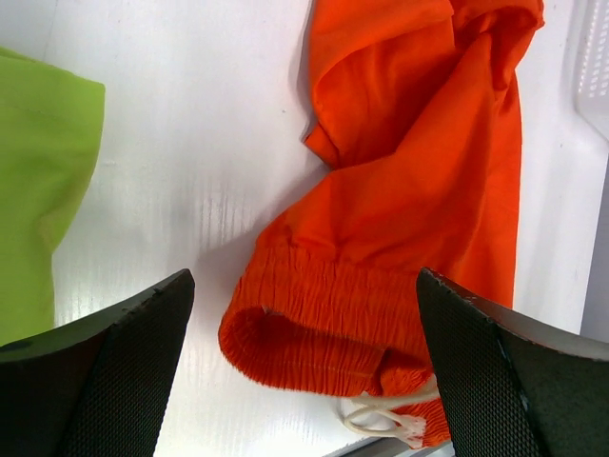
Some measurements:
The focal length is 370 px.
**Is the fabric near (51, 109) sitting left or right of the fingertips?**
left

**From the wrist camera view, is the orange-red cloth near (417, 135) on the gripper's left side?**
no

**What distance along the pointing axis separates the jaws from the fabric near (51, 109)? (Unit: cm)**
4.4 cm in the pointing direction.

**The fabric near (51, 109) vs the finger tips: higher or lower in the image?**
The fabric near (51, 109) is higher in the image.

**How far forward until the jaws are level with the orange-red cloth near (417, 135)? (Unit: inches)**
5.0 in along the approach axis.

